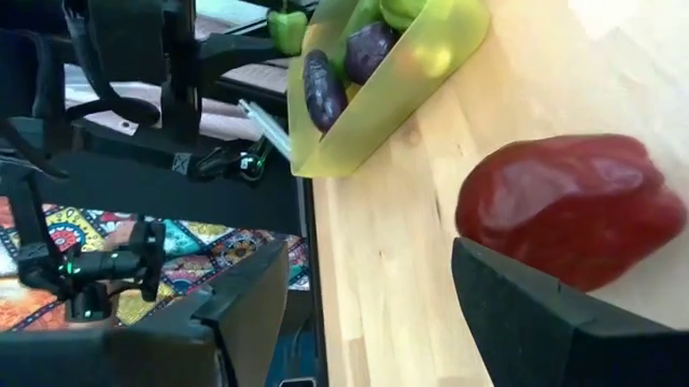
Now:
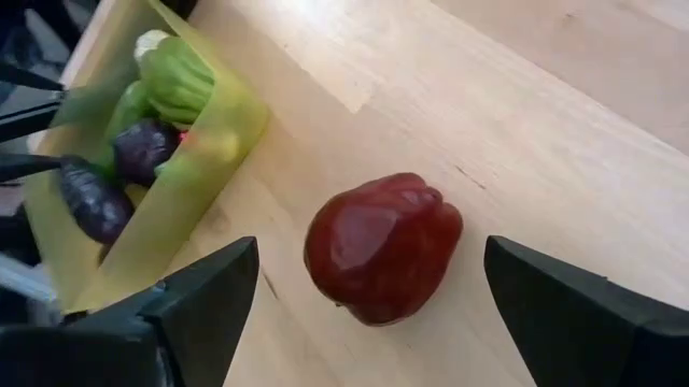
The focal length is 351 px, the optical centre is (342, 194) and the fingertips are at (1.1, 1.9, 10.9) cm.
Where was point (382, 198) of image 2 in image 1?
[568, 160]
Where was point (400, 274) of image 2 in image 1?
[549, 253]
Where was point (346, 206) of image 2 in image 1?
[520, 158]
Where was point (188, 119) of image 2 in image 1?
[404, 29]
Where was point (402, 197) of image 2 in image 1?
[592, 166]
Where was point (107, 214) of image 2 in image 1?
[327, 107]
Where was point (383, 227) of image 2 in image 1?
[549, 195]
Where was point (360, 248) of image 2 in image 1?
[512, 209]
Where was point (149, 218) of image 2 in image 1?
[352, 119]
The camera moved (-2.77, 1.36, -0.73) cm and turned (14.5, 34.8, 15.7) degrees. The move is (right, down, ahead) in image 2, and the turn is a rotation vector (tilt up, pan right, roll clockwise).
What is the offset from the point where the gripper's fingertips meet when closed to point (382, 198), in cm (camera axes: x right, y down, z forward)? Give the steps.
Same point in image 1: (568, 160)
Lens distortion: small
With the camera's turn undone = (568, 160) rotated by (-14.5, -34.8, -15.7) degrees = (328, 226)
Shift in x = 328 - 382 = -54 px
Pixels from centre = 328 - 342 = -14 px
Depth = (focal length · move right - pixels from centre · move ahead) / shift = (351 · (-2.77) - (-14) · (-0.73)) / (-54) = (-972.27 - 10.22) / (-54) = -982.49 / (-54) = 18.2 cm
Right of the camera = (x - centre x) · depth / focal length = (382 - 342) · 18.2 / 351 = 2.1 cm
Down from the camera = (y - centre y) · depth / focal length = (198 - 194) · 18.2 / 351 = 0.2 cm
Offset = (right, down, depth) - fingertips = (2.1, 0.2, 18.2) - (1.1, 1.9, 10.9) = (1.0, -1.7, 7.3) cm
Between the fingers? no
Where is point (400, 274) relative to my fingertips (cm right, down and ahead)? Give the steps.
Same point in image 1: (549, 253)
Lens distortion: small
With the camera's turn undone = (549, 253) rotated by (-14.5, -34.8, -15.7) degrees = (340, 309)
Shift in x = 340 - 400 = -60 px
Pixels from centre = 340 - 342 = -2 px
Depth = (focal length · move right - pixels from centre · move ahead) / shift = (351 · (-2.77) - (-2) · (-0.73)) / (-60) = (-972.27 - 1.46) / (-60) = -973.73 / (-60) = 16.2 cm
Right of the camera = (x - centre x) · depth / focal length = (400 - 342) · 16.2 / 351 = 2.7 cm
Down from the camera = (y - centre y) · depth / focal length = (274 - 194) · 16.2 / 351 = 3.7 cm
Offset = (right, down, depth) - fingertips = (2.7, 3.7, 16.2) - (1.1, 1.9, 10.9) = (1.6, 1.8, 5.3) cm
Between the fingers? no
